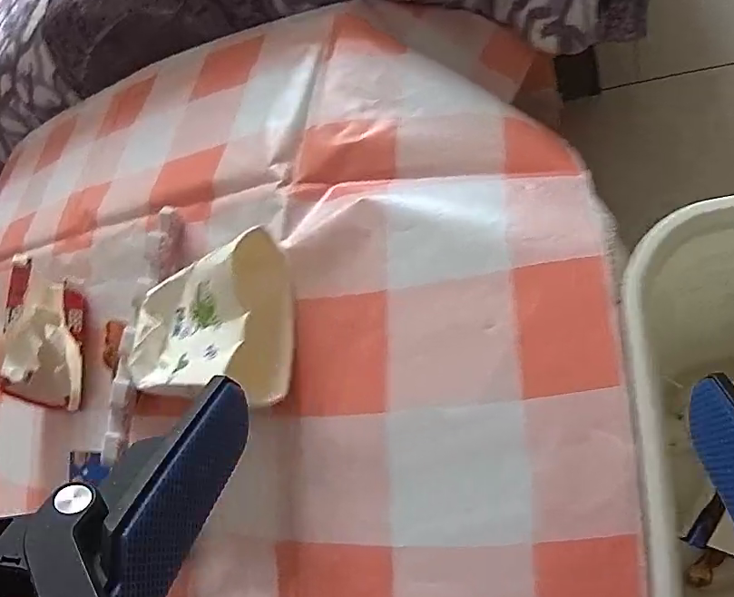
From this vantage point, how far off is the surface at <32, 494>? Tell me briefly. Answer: The camera is 12.8 inches from the surface at <32, 494>.
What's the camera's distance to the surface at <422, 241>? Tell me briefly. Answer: Estimated at 10.0 inches.
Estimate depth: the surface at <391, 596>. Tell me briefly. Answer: 8.1 inches or so.
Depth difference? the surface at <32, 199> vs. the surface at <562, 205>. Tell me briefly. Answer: Roughly 8.2 inches farther from the camera.
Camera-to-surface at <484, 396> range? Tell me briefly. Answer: Around 8.5 inches.
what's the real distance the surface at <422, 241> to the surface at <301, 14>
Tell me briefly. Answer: Straight line: 9.6 inches.
